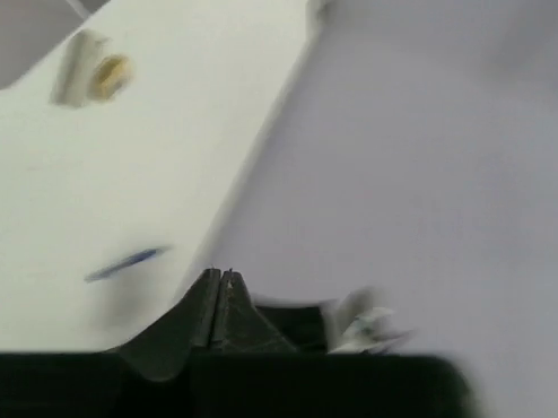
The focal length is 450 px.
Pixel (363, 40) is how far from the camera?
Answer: 95.0 cm
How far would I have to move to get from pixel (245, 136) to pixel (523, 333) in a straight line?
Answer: 61.8 cm
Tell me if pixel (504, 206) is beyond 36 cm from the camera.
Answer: yes
